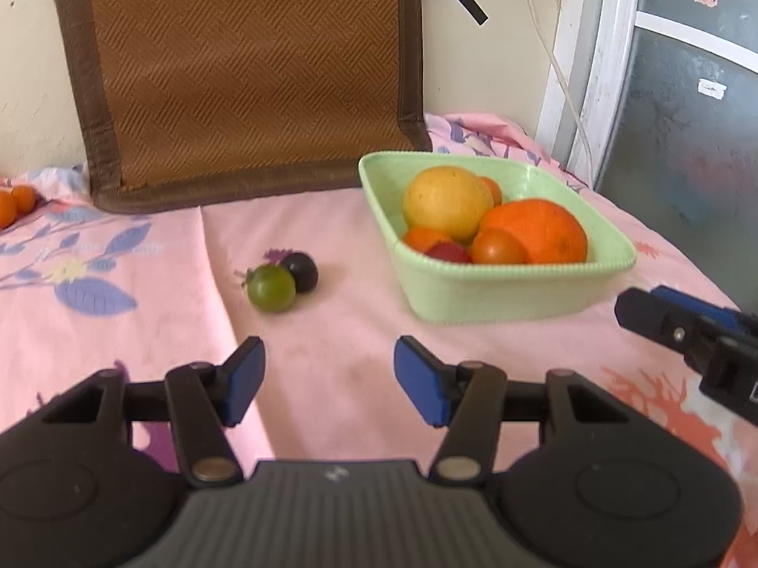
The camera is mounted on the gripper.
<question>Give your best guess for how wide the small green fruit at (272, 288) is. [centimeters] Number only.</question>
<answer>2.8</answer>
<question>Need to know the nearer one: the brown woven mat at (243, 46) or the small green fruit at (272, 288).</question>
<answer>small green fruit</answer>
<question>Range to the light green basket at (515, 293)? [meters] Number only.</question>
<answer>0.213</answer>
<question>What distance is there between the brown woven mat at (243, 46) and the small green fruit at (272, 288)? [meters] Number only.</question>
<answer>0.277</answer>
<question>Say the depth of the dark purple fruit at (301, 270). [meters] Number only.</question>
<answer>0.250</answer>
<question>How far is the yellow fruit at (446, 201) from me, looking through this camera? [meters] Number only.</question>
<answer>0.260</answer>
